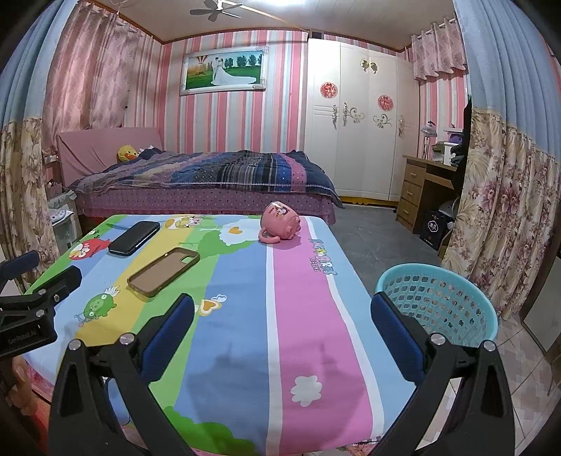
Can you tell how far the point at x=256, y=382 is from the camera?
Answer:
189 mm.
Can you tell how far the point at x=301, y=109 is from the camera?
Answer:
2784 mm.
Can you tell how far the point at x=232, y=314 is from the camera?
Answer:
283 mm.
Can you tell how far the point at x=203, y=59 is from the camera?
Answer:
2381 mm.
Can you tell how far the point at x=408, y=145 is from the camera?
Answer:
2363 mm.
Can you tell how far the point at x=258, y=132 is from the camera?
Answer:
2913 mm.
